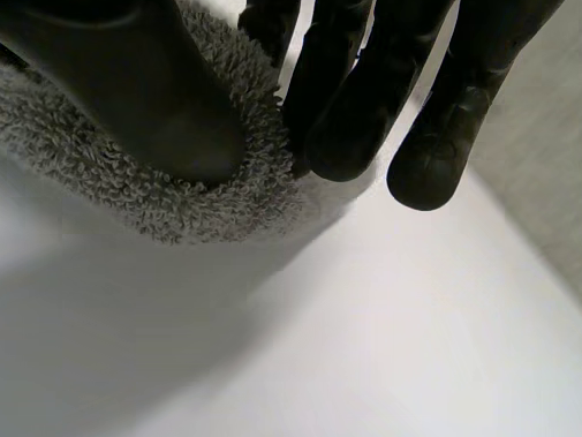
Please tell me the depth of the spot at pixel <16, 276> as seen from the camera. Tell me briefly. Roughly 147 mm.
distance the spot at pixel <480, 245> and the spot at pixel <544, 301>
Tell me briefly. ~111 mm
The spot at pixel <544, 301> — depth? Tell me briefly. About 505 mm.
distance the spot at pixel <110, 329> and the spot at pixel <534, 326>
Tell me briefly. Roughly 411 mm.
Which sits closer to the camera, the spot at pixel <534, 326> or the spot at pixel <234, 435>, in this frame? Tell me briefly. Closer: the spot at pixel <234, 435>
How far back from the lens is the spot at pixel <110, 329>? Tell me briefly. I'd estimate 157 mm.
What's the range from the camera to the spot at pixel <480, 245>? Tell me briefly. It's roughly 472 mm from the lens.
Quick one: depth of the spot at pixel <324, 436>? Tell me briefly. It's about 193 mm away.
